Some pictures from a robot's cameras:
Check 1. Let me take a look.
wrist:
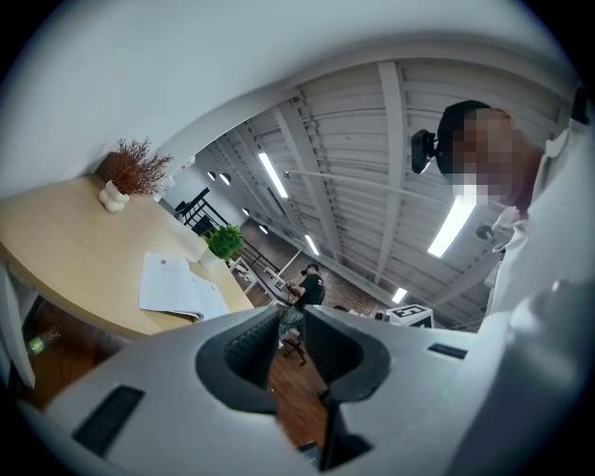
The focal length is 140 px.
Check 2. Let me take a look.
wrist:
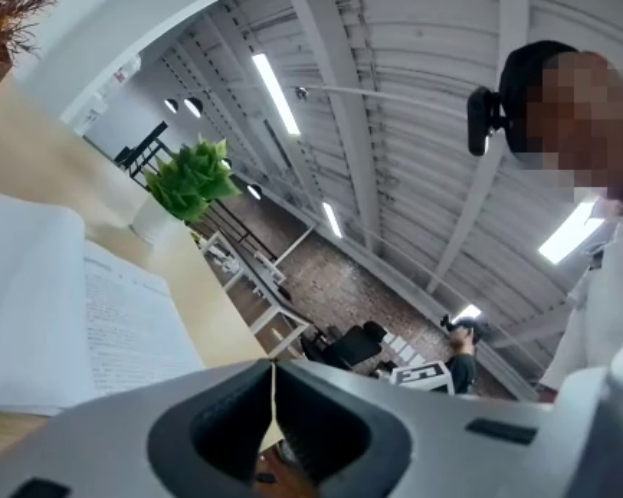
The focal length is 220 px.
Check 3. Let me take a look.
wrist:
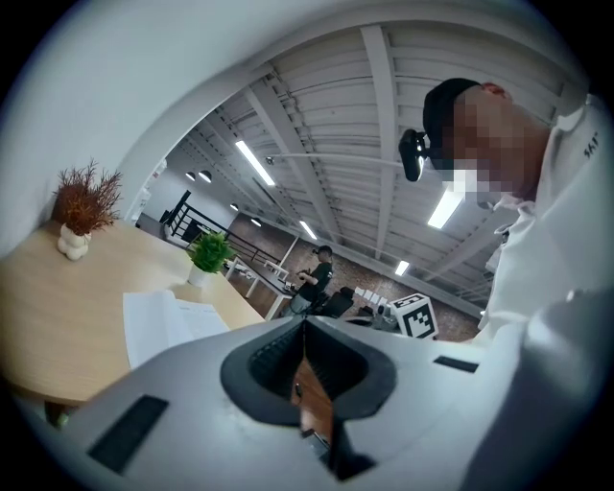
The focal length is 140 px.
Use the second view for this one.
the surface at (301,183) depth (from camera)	460 cm.
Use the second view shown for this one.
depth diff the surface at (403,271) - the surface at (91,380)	445 cm.
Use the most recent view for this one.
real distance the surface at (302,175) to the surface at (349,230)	239 cm.
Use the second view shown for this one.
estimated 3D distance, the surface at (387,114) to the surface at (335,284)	321 cm.
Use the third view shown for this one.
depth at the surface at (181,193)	415 cm.
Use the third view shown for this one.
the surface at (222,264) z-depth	67 cm.
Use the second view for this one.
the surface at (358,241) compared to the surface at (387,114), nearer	The surface at (387,114).
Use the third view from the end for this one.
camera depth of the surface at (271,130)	266 cm.
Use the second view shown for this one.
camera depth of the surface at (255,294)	400 cm.
